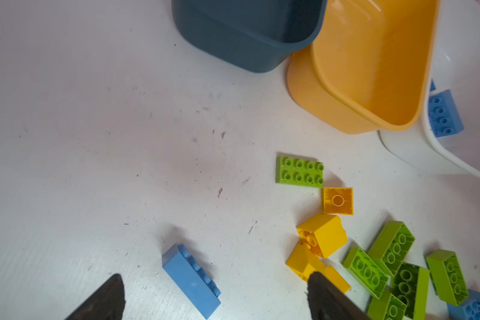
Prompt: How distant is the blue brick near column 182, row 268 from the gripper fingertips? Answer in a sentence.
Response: From the end effector fingertips to the blue brick near column 182, row 268 it is 10.1 cm.

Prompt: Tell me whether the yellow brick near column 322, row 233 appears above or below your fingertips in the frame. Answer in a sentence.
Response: In the frame, the yellow brick near column 322, row 233 is above the fingertips.

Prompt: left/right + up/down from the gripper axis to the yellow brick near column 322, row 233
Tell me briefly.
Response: Move 12.7 cm right and 7.4 cm down.

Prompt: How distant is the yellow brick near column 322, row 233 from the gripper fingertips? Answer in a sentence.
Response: From the end effector fingertips to the yellow brick near column 322, row 233 it is 18.5 cm.

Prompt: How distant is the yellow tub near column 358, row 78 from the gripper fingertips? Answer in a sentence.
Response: From the end effector fingertips to the yellow tub near column 358, row 78 it is 35.3 cm.

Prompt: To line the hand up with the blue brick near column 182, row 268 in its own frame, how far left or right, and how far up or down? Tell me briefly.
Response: Shift 2.7 cm left and 7.0 cm down.

